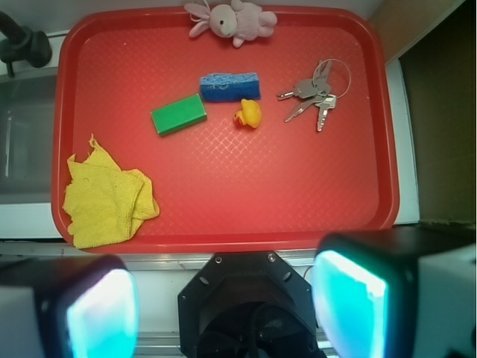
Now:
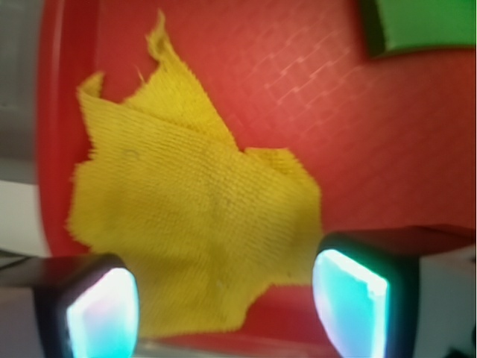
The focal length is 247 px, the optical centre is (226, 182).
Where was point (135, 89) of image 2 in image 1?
[86, 157]
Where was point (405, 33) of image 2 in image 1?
[161, 128]
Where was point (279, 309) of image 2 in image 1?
[149, 234]
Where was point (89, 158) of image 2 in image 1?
[71, 183]
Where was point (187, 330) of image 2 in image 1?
[108, 243]
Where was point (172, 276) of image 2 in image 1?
[102, 221]
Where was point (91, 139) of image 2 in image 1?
[71, 176]
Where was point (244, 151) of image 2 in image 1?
[124, 172]
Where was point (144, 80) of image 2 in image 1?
[89, 154]
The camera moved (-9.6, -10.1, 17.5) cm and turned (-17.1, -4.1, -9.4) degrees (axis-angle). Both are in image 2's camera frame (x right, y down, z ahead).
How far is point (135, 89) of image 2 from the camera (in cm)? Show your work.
Same point in image 1: (86, 157)
Lens distortion: small
With the camera's turn undone = (86, 157) rotated by (17.1, 4.1, 9.4) degrees = (109, 57)
Parallax in y = 57 - 89 = -32 px
Pixels from centre = 57 - 182 = -125 px
Depth = (focal length * move down - pixels from centre * move ahead) / parallax = (247 * (-10.1) - (-125) * 17.5) / (-32) = (-2494.7 - (-2187.5)) / (-32) = -307.2 / (-32) = 9.6 cm
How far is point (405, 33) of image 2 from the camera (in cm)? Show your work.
Same point in image 1: (161, 128)
Lens distortion: too large to triangulate
Depth: about 7.4 cm
